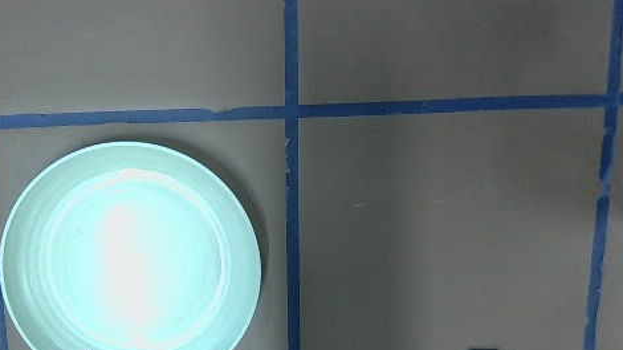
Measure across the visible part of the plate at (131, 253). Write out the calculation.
True span ≈ 19.7 cm
Edges: (14, 206), (247, 326)
Apparent span = √((247 - 14)² + (326 - 206)²) = 262 px
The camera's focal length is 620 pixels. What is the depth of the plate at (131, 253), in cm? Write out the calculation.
Depth = focal length × true span / apparent span = 620 × 19.7 / 262 = 46.6 cm
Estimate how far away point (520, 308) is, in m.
0.495
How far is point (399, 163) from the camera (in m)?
0.472
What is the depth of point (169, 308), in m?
0.491
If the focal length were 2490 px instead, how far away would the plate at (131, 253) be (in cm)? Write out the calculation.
Depth = focal length × true span / apparent span = 2490 × 19.7 / 262 = 187.2 cm
